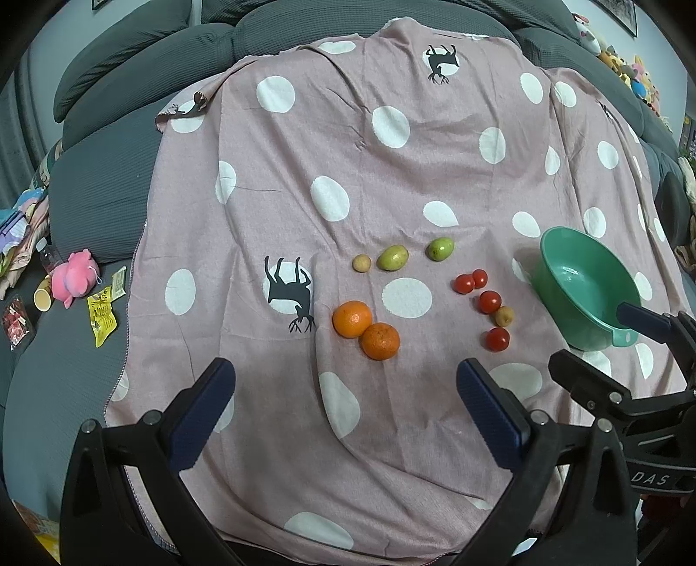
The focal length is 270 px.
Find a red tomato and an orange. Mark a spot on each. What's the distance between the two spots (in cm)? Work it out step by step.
Red tomato: at (499, 337), depth ≈ 27.2 cm
Orange: at (351, 317), depth ≈ 29.8 cm
Offset across the image ≈ 17.4 cm
Depth offset = 29.8 − 27.2 = 2.6 cm
Distance = √(offset across the image² + depth offset²) = √(17.4² + 2.6²) = 17.6 cm
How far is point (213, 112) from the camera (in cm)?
33.9
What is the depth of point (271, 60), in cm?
32.4
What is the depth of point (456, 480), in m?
0.182
